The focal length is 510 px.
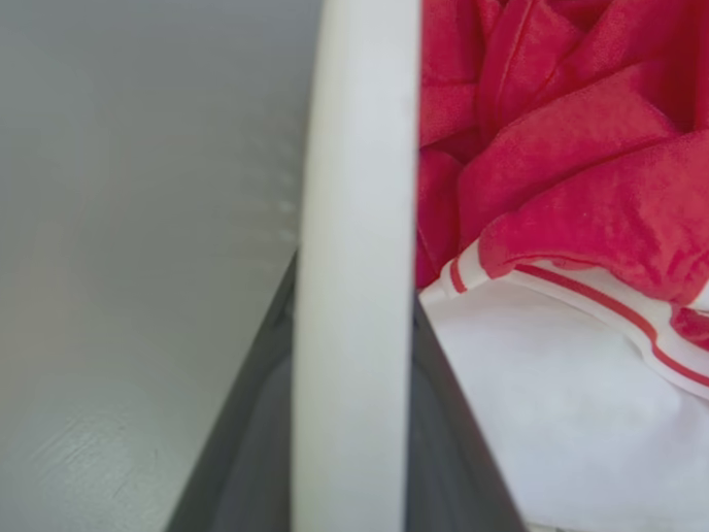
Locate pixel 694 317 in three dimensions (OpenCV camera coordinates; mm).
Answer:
(98, 15, 149)

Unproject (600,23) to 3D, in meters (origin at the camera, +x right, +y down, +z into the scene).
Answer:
(0.069, -0.068, 0.139)

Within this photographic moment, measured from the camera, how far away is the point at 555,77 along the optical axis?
146 millimetres

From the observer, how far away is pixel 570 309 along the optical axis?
6.15 inches

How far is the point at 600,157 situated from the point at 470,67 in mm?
49

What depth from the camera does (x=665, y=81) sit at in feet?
0.451

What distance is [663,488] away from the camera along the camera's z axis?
164mm

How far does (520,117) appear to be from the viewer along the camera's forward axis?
14.6cm

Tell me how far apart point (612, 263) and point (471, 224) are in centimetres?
3.9

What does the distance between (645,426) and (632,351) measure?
24 millimetres

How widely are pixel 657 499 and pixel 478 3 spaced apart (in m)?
0.165

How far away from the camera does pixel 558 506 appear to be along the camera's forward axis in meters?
0.167

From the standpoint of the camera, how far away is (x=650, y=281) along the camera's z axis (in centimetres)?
13.4

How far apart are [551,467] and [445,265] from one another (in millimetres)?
71

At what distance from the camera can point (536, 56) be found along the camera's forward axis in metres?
0.146

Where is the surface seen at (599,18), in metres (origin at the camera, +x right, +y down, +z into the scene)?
(0.070, -0.071, 0.141)

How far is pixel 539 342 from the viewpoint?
158mm

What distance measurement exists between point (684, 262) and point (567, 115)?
49 mm
